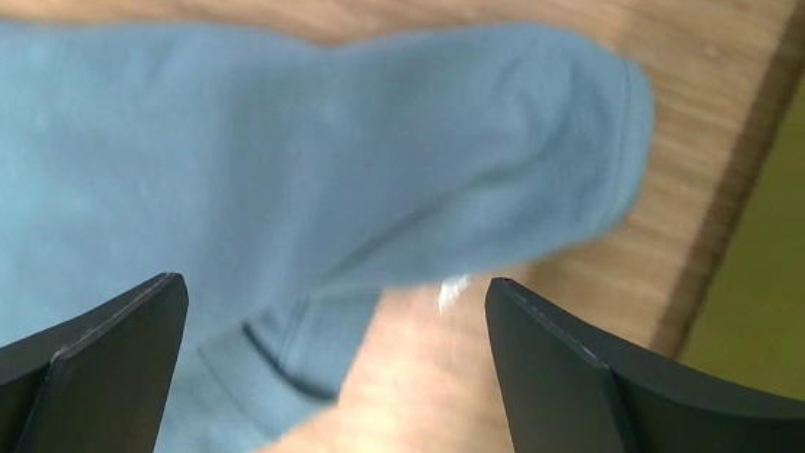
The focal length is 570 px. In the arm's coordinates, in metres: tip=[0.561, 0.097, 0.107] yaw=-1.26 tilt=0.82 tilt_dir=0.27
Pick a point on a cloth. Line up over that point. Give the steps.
Cloth: pixel (60, 164)
Where the gripper would land: (325, 253)
Error right in the picture ≈ -0.106 m
Error up in the picture ≈ 0.035 m
Picture right, in the arm's axes = (cos(yaw), sin(yaw)) = (cos(-1.26), sin(-1.26)) = (0.306, -0.952)
Picture up, in the arm's axes = (-sin(yaw), cos(yaw)) = (0.952, 0.306)
Move = error right × picture right + error up × picture up = -0.106 × (0.306, -0.952) + 0.035 × (0.952, 0.306) = (0.001, 0.112) m
New position = tip + move = (0.561, 0.097) + (0.001, 0.112) = (0.562, 0.209) m
Length of the move = √(0.001² + 0.112²) = 0.112 m
Lined up before moving (within 0.02 m)? 0.112 ≥ 0.02, so no
